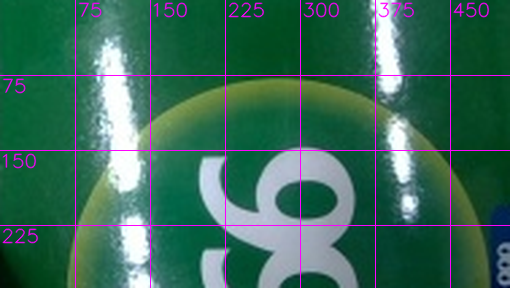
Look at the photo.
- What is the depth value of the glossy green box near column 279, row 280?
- 7.5 cm from the camera.
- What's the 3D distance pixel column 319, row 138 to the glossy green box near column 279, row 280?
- My estimate is 1.9 cm.
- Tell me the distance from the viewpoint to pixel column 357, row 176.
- Close to 7.6 cm.
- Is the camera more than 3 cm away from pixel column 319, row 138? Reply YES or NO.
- YES
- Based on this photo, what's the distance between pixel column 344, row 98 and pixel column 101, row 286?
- roughly 4.0 cm
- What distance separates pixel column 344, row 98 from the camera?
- Looks like 7.7 cm.
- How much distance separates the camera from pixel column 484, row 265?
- 7.8 cm from the camera.
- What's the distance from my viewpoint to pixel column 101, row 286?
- 7.5 cm or so.
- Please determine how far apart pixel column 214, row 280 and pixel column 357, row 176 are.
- Roughly 2.3 cm.
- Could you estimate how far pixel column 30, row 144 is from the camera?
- 7.7 cm.
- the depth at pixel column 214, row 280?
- I'd estimate 7.4 cm.
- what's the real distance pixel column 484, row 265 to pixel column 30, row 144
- My estimate is 6.2 cm.
